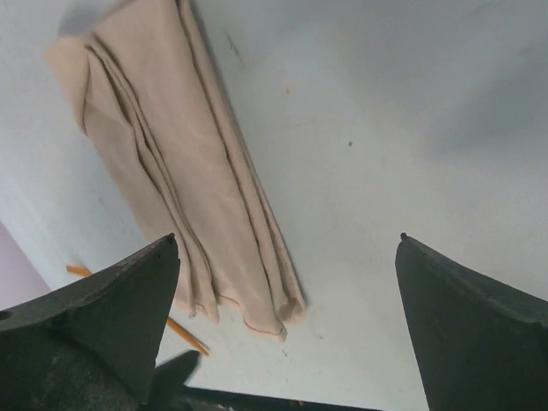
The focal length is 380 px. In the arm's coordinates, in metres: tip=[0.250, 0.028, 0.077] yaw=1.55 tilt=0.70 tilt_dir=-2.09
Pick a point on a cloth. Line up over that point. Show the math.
Cloth: pixel (133, 68)
Spot straight below the gripper: (367, 174)
Error right in the image ≈ -0.185 m
Error up in the image ≈ 0.027 m
Image right, in the arm's axes = (cos(yaw), sin(yaw)) = (cos(1.55), sin(1.55)) = (0.021, 1.000)
Image up, in the arm's axes = (-sin(yaw), cos(yaw)) = (-1.000, 0.021)
Move = error right × image right + error up × image up = -0.185 × (0.021, 1.000) + 0.027 × (-1.000, 0.021) = (-0.031, -0.184) m
New position = tip + move = (0.250, 0.028) + (-0.031, -0.184) = (0.219, -0.156) m
Distance to move = √((-0.031)² + (-0.184)²) = 0.187 m
Lined up to begin with (within 0.02 m)? 0.187 ≥ 0.02, so no
